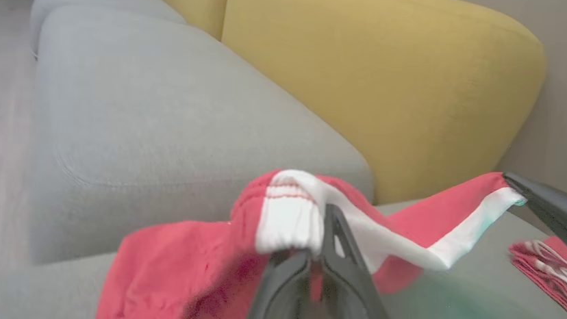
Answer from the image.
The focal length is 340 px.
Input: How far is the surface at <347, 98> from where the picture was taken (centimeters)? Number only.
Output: 81.7
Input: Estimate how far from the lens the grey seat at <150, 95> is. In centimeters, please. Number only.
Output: 62.7
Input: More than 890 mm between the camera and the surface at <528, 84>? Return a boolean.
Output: false
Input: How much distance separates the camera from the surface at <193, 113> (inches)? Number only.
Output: 23.4
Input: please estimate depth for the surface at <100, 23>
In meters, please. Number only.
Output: 1.002
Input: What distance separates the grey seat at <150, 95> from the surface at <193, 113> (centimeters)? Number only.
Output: 9.6
